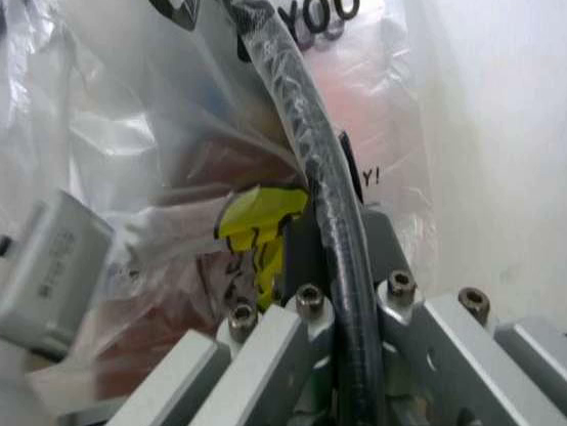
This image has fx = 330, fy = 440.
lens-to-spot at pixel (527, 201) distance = 16.5 inches.
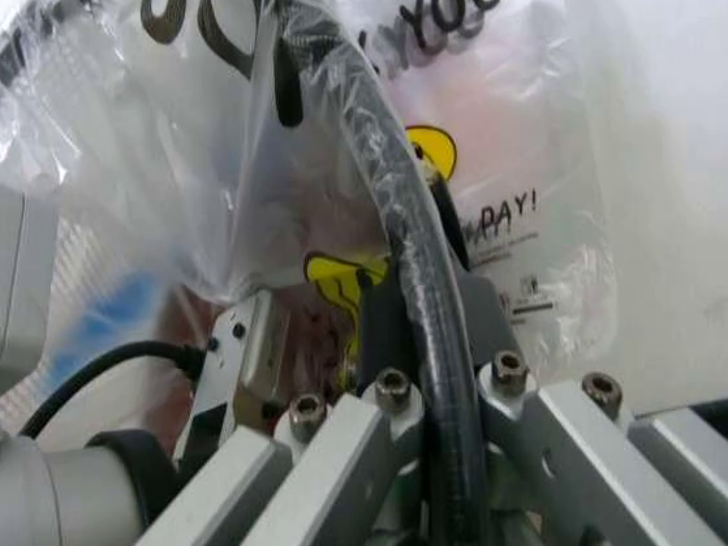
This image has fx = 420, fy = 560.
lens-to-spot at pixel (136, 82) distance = 6.1 inches.
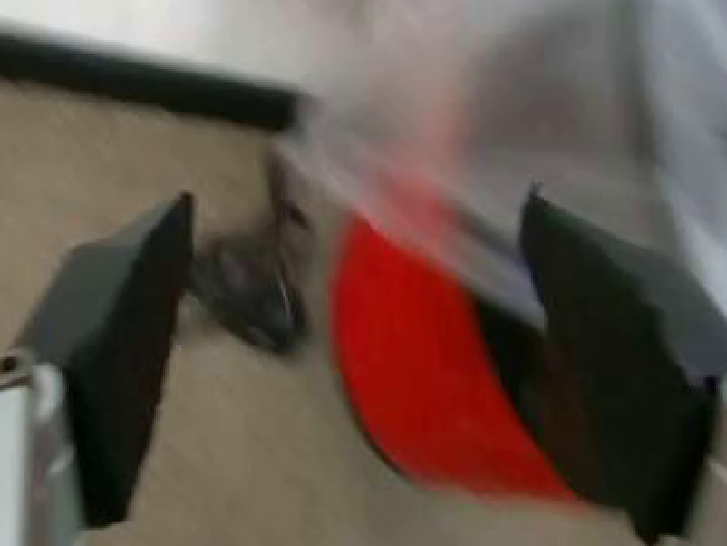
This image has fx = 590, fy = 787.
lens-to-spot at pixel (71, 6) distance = 18.4 inches.
